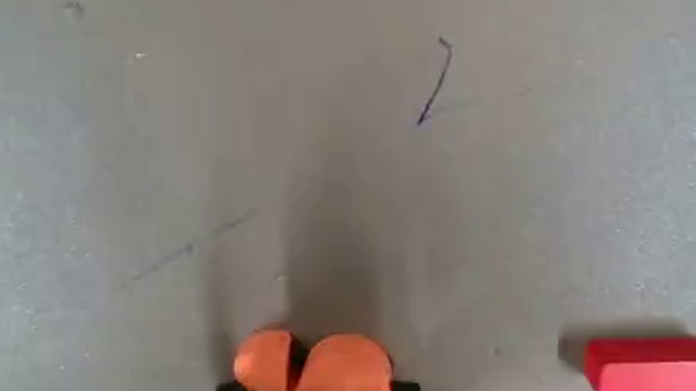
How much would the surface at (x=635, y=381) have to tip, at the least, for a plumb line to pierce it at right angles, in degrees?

Approximately 4°.

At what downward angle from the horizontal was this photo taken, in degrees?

Approximately 75°.

